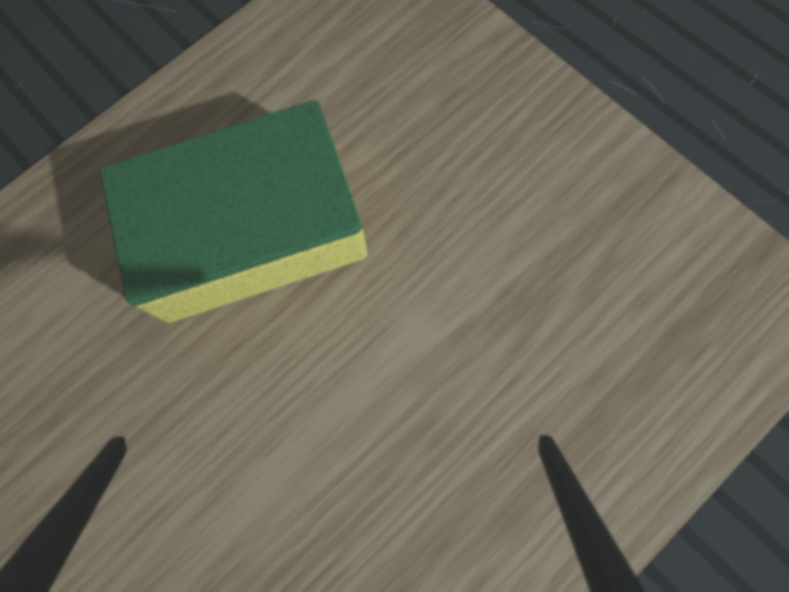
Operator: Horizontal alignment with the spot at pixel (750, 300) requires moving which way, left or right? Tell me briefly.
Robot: I'm going with right.
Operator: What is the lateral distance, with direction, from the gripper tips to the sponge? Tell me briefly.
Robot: That's 1.9 inches to the left.
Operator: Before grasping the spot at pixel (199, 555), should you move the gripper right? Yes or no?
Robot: no
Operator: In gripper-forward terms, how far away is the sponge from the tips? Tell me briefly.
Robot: Something like 4.9 inches.
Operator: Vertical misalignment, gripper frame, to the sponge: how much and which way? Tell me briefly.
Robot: Approximately 0.6 inches up.
